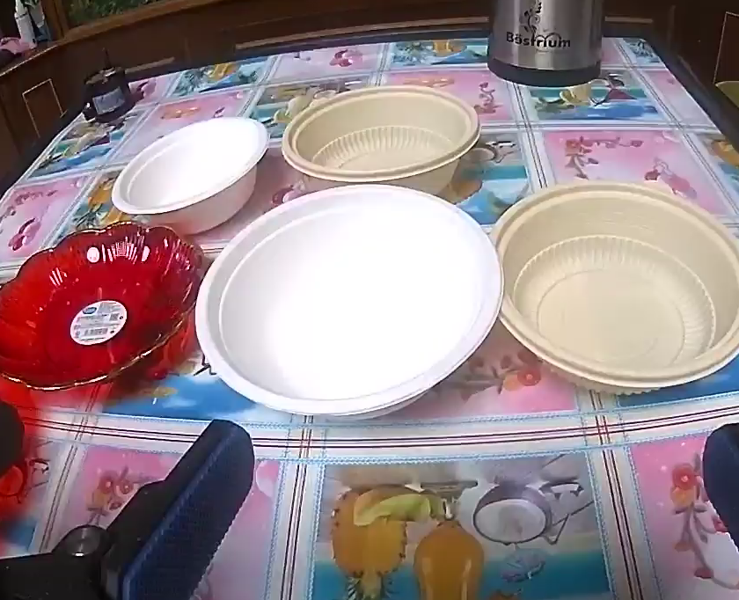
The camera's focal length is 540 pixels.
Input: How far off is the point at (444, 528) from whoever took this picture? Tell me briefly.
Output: Close to 8.5 in.
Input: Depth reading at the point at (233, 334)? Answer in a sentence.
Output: I'd estimate 10.2 in.
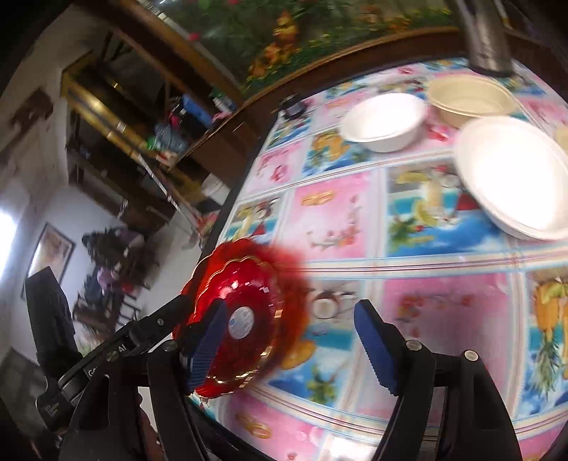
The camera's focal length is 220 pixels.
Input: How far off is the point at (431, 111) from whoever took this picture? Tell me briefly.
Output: Close to 9.7 in.
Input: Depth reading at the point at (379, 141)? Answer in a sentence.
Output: I'd estimate 8.9 in.
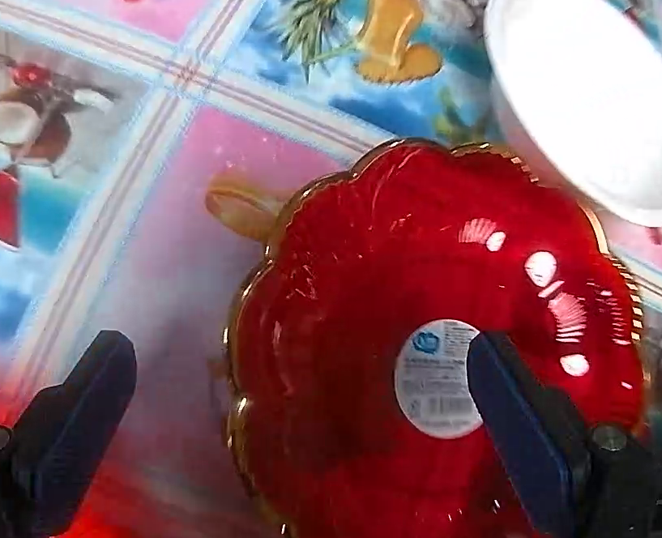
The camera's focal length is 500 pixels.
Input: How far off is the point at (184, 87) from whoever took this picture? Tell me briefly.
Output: Close to 7.0 in.
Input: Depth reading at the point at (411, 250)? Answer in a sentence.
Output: I'd estimate 7.0 in.
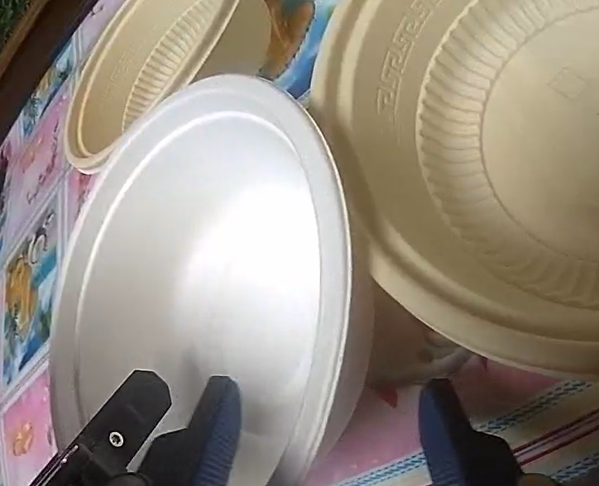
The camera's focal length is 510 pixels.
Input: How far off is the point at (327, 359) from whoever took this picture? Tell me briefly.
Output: Close to 3.8 in.
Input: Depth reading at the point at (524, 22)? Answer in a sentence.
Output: I'd estimate 5.6 in.
